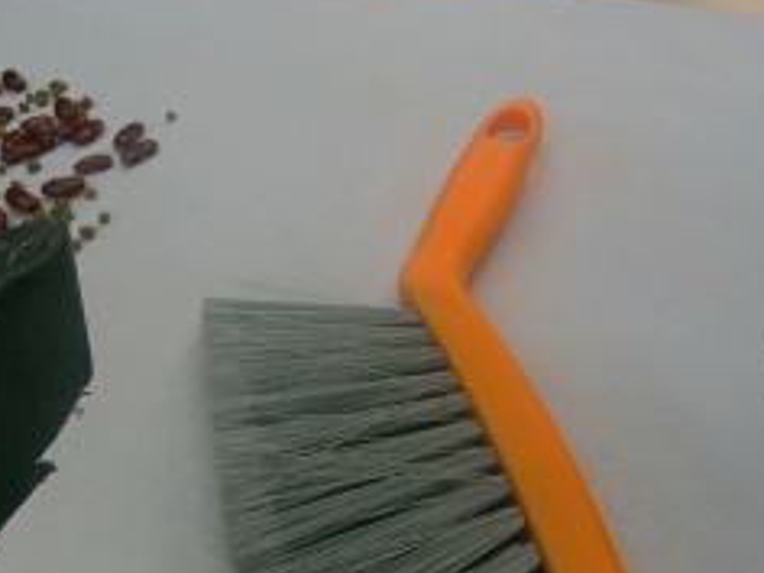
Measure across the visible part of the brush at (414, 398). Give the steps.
Physical size ≈ 7.9 cm
Edge pixels: (217, 439), (521, 377)
Size in the image = √((521 − 217)² + (439 − 377)²) = 310 px
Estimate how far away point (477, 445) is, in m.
0.17
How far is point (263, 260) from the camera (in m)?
0.23
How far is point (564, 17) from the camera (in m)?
0.36
